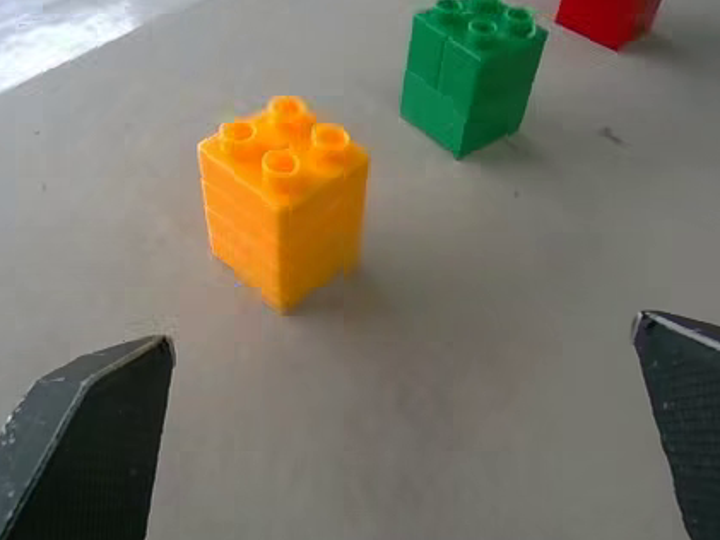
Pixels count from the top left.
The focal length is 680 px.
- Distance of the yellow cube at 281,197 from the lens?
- Its depth is about 155 mm.
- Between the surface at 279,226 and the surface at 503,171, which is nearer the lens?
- The surface at 279,226, I think.
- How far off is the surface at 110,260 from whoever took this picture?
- Depth: 189 mm.
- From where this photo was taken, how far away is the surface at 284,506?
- Its depth is about 143 mm.
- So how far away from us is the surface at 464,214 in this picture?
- Its depth is about 211 mm.
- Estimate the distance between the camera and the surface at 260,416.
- The camera is 159 mm from the surface at 260,416.
